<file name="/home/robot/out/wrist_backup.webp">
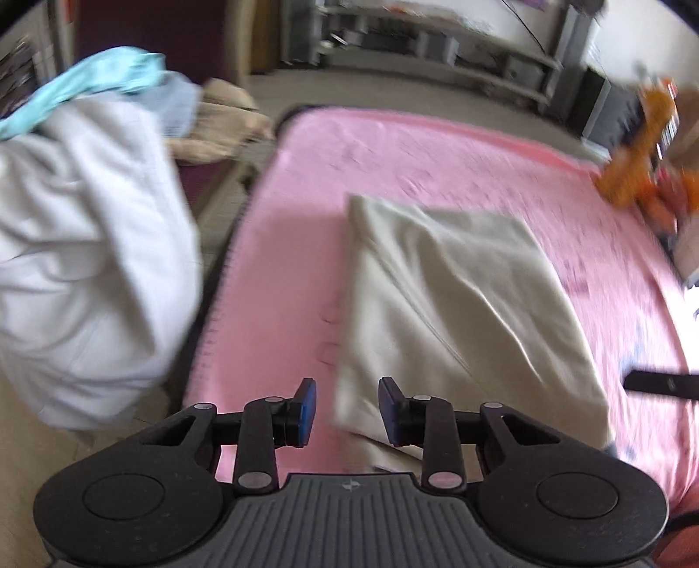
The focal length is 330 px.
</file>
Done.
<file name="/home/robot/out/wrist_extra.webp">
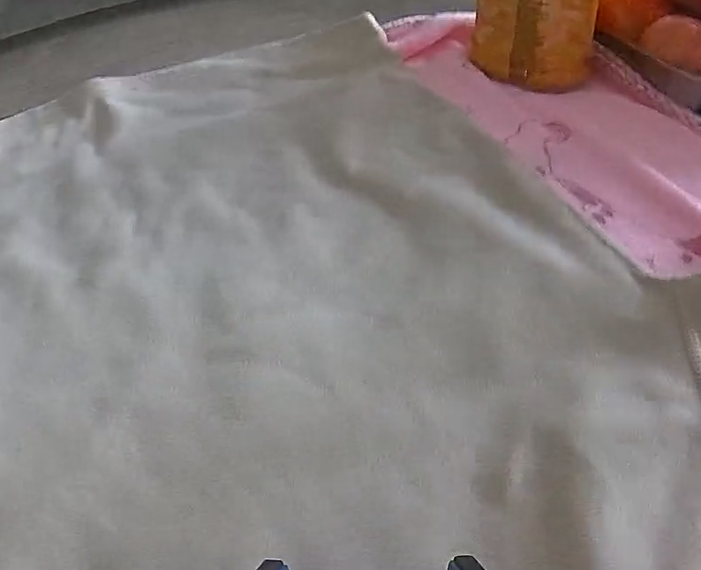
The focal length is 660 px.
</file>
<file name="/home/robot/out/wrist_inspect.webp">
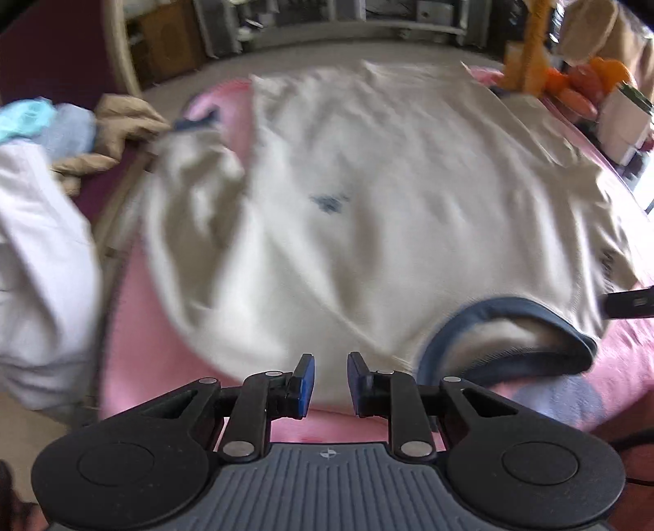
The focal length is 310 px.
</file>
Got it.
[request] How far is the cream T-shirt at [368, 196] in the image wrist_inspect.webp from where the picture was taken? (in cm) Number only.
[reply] 24.5
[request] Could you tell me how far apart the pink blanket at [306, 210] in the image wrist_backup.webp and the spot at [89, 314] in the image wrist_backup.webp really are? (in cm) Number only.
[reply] 24.0
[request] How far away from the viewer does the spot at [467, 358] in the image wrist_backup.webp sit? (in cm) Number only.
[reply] 19.8
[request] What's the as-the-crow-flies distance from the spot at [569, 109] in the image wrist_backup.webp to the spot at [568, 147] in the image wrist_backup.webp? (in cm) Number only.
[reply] 55.6
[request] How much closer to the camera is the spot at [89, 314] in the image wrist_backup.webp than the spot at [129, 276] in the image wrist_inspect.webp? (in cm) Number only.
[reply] 4.3
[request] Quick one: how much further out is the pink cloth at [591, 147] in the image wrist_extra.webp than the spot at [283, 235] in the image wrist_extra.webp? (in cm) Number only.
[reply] 6.6
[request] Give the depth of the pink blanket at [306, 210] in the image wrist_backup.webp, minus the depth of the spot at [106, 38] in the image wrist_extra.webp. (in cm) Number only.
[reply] -146.9
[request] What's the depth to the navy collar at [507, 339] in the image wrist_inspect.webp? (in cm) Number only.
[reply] 17.0
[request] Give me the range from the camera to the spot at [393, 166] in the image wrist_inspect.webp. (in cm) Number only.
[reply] 26.4
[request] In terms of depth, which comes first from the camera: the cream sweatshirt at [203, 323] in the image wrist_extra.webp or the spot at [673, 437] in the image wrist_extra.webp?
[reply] spot at [673, 437] in the image wrist_extra.webp
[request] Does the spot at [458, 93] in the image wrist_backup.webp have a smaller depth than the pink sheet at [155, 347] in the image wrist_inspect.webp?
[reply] no
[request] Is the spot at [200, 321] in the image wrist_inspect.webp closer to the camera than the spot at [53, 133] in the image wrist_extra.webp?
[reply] yes
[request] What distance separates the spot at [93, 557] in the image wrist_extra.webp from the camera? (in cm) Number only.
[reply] 15.3
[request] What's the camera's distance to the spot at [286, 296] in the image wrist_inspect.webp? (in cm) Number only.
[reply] 20.3
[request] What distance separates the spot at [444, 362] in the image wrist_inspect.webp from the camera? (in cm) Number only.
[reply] 16.7
